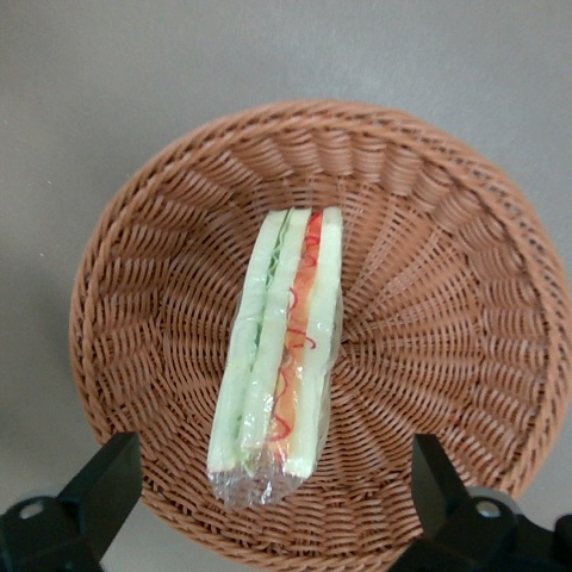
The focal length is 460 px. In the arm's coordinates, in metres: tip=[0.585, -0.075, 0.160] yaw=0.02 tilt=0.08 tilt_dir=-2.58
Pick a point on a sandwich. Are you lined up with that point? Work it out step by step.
Sandwich: pixel (284, 343)
Going straight down, the gripper lands at: (294, 384)
Offset right in the picture ≈ -0.007 m
Offset up in the picture ≈ 0.015 m
Picture right, in the arm's axes = (cos(yaw), sin(yaw)) = (cos(0.02), sin(0.02)) = (1.000, 0.020)
Picture up, in the arm's axes = (-sin(yaw), cos(yaw)) = (-0.020, 1.000)
Move = offset right × picture right + offset up × picture up = -0.007 × (1.000, 0.020) + 0.015 × (-0.020, 1.000) = (-0.007, 0.015) m
Goal = tip + move = (0.585, -0.075) + (-0.007, 0.015) = (0.578, -0.060) m
Distance to move = √((-0.007)² + 0.015²) = 0.017 m
Lined up (within 0.02 m)? 0.017 < 0.02, so yes
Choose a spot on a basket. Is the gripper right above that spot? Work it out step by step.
Basket: pixel (460, 335)
Going straight down, the gripper lands at: (294, 384)
Offset right in the picture ≈ 0.098 m
Offset up in the picture ≈ -0.005 m (measured in the arm's xy plane; from this camera angle, the point appears above the landing spot)
Picture right, in the arm's axes = (cos(yaw), sin(yaw)) = (cos(0.02), sin(0.02)) = (1.000, 0.020)
Picture up, in the arm's axes = (-sin(yaw), cos(yaw)) = (-0.020, 1.000)
Move = offset right × picture right + offset up × picture up = 0.098 × (1.000, 0.020) + (-0.005) × (-0.020, 1.000) = (0.098, -0.003) m
Goal = tip + move = (0.585, -0.075) + (0.098, -0.003) = (0.683, -0.078) m
Distance to move = √(0.098² + (-0.003)²) = 0.098 m
Lined up (within 0.02 m)? 0.098 ≥ 0.02, so no
